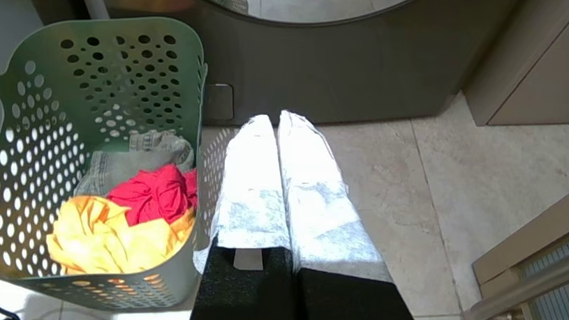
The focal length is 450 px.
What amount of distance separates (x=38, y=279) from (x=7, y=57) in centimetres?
44.3

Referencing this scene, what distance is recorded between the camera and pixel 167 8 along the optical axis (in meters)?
0.65

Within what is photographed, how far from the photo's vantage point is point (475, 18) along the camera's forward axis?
0.73 metres

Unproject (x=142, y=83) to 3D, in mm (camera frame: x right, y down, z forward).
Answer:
(-244, -134, 755)

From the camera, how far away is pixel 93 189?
777 mm

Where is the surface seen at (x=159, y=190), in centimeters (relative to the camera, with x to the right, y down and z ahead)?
(-19.8, 4.8, 70.8)

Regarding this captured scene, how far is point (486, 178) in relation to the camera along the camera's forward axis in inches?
36.50

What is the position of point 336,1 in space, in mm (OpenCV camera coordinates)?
(74, -226, 642)

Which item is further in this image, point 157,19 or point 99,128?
point 99,128

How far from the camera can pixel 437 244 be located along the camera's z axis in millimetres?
851

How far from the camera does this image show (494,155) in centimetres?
95.3

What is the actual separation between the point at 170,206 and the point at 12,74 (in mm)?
299

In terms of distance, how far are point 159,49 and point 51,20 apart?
182 mm

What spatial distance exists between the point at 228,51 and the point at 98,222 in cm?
34.1

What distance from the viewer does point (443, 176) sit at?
92.3cm

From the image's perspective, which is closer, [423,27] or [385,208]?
[423,27]

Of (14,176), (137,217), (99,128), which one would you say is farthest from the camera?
(99,128)

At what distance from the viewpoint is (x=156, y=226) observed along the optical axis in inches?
26.62

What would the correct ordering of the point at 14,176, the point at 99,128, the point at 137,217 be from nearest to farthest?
the point at 14,176
the point at 137,217
the point at 99,128

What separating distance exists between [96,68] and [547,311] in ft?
2.53

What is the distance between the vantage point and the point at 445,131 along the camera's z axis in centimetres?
97.1

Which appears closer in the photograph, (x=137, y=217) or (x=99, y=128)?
(x=137, y=217)

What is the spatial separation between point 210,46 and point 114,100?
209mm
